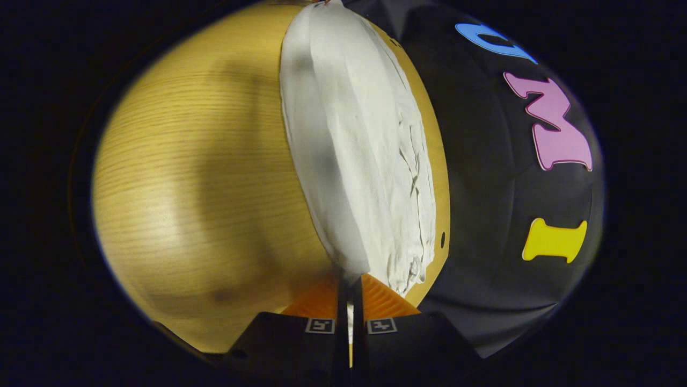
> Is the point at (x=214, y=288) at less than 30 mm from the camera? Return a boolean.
false
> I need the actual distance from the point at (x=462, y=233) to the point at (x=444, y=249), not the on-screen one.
104 mm
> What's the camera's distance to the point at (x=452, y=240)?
557 mm
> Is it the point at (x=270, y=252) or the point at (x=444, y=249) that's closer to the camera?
the point at (x=270, y=252)
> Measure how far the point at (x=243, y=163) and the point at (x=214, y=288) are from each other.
89 mm
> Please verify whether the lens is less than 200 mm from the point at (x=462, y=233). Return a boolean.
false
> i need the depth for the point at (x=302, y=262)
113 mm
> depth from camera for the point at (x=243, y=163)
88 mm
